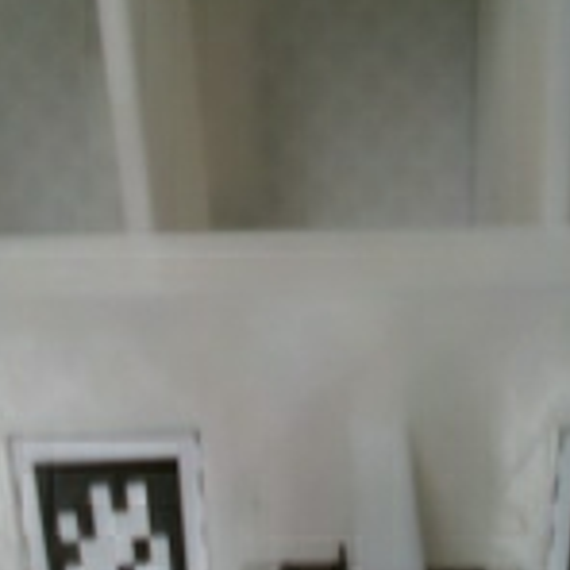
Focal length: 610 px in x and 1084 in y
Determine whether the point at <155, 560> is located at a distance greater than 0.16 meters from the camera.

No.

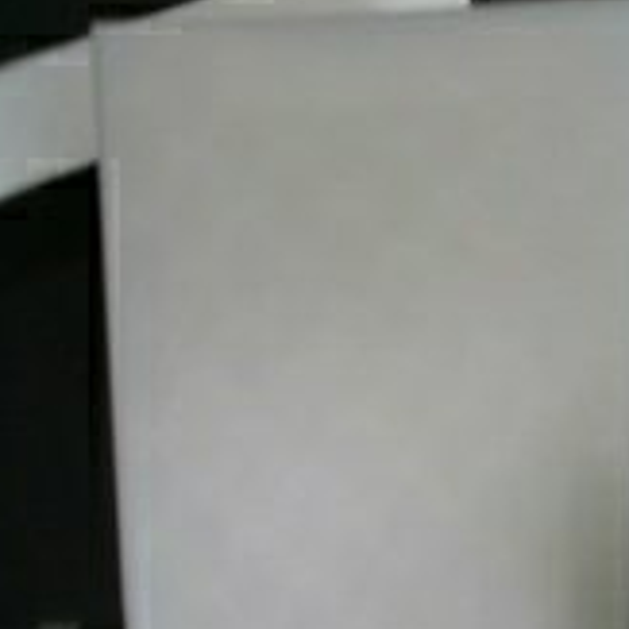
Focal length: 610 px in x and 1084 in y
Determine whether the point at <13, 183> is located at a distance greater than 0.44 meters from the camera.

No.

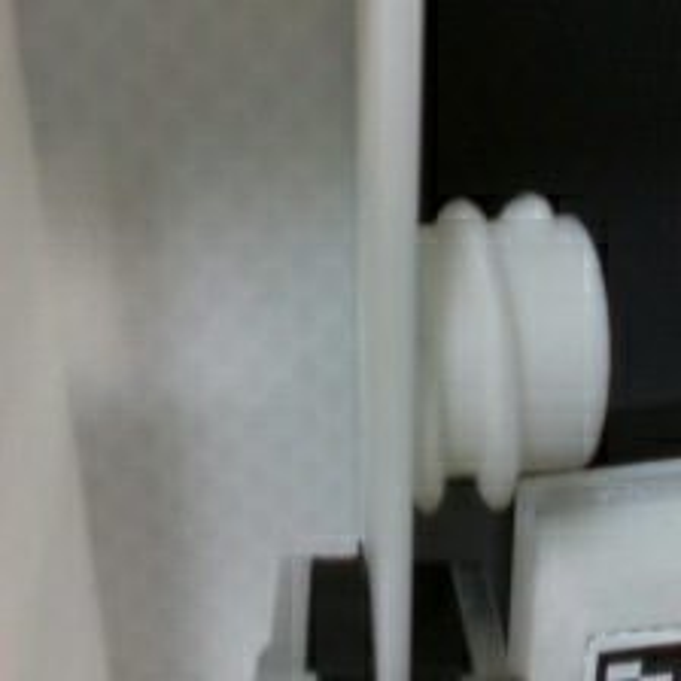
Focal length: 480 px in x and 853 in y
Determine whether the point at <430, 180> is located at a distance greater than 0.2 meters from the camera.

No.

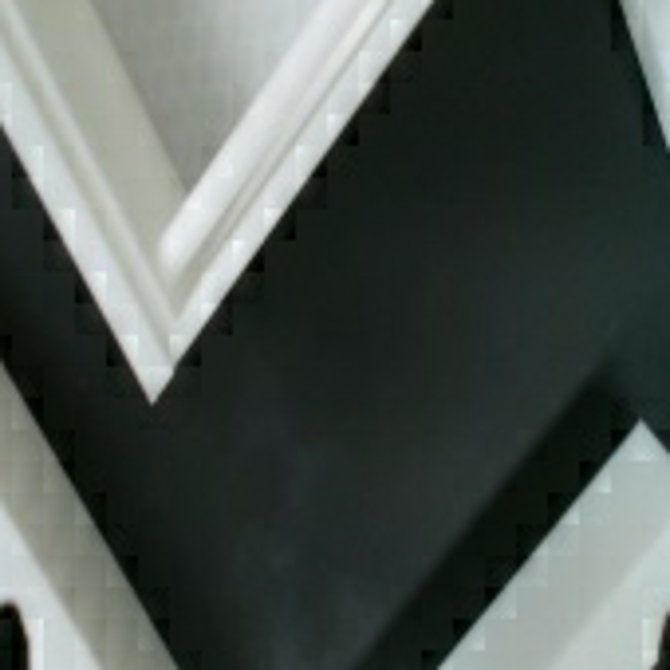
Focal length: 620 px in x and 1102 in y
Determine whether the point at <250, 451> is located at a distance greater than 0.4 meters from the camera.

No.

